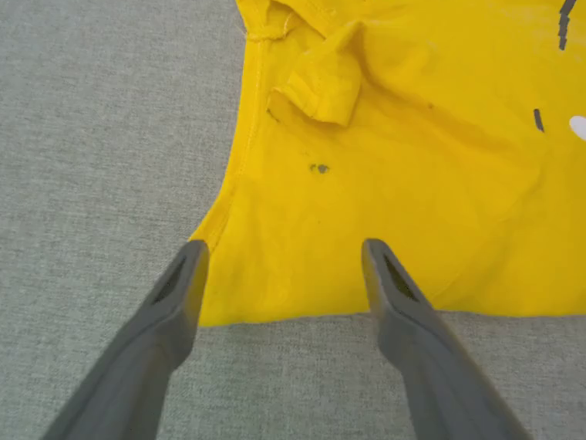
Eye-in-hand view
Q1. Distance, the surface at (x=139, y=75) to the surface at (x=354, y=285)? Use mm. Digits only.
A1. 144

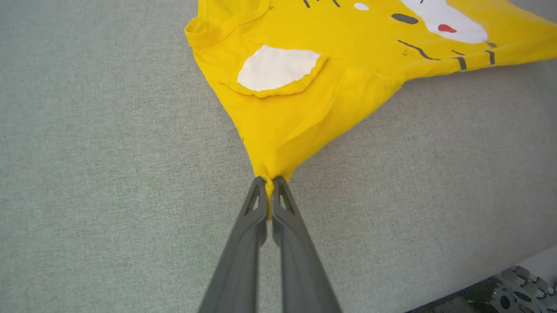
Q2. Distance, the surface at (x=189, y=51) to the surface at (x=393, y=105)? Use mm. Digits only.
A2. 213

